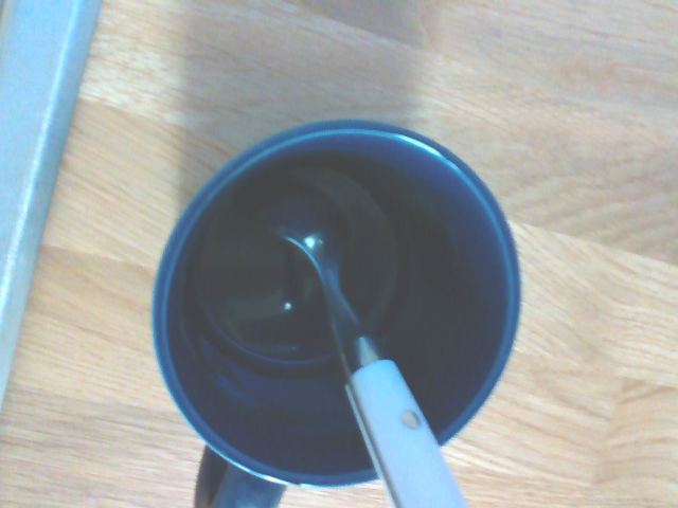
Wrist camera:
The camera sees point column 230, row 90 at a depth of 22 centimeters.
Looking at point column 604, row 23 and point column 297, row 456, the camera sits closer to point column 297, row 456.
Point column 140, row 100 has a depth from the camera of 22 centimeters.
The distance from the camera to point column 213, row 165 is 22 centimeters.
